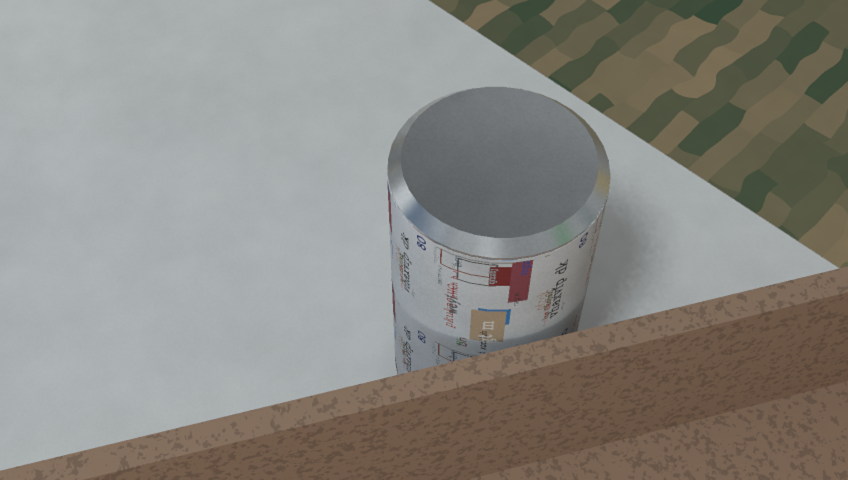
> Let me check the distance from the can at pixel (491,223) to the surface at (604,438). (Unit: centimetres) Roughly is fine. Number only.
12
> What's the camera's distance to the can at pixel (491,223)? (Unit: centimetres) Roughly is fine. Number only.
30
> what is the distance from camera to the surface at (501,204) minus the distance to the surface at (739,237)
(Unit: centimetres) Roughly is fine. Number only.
-14
